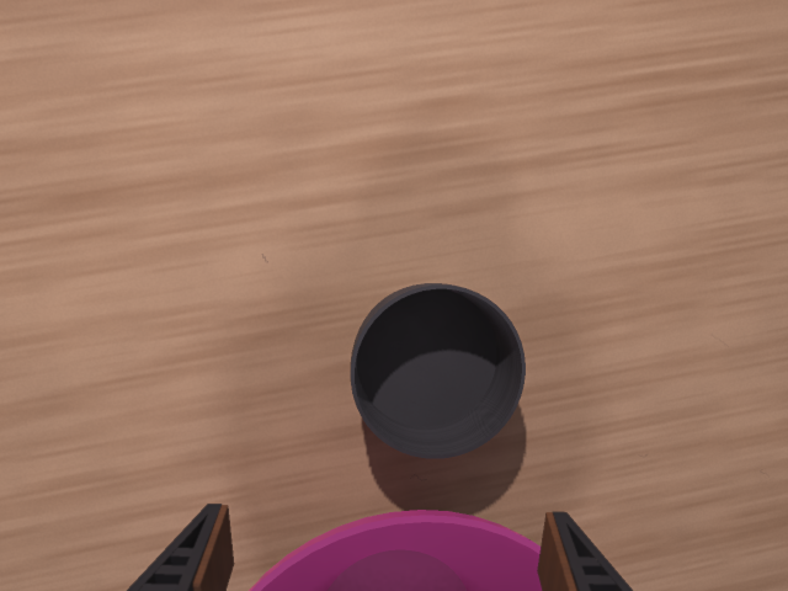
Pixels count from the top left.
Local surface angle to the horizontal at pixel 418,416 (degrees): 0
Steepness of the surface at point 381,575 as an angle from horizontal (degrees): 0
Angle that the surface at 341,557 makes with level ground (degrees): 45
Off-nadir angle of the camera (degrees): 10
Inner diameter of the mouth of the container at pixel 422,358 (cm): 5.0
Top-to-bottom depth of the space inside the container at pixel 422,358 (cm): 2.1
